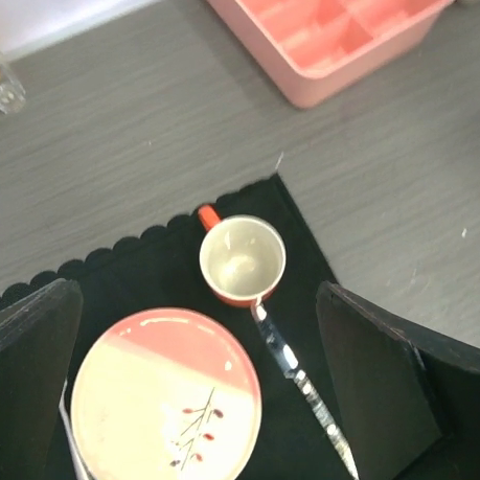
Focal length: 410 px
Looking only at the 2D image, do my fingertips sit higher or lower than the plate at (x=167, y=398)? higher
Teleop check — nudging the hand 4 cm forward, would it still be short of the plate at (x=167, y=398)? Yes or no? yes
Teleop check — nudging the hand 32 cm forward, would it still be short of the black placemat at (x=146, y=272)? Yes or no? no
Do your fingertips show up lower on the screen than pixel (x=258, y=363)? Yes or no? no
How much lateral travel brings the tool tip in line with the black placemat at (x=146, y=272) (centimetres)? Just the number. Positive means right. -6.8
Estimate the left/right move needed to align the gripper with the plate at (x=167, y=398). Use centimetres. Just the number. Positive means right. -4.0
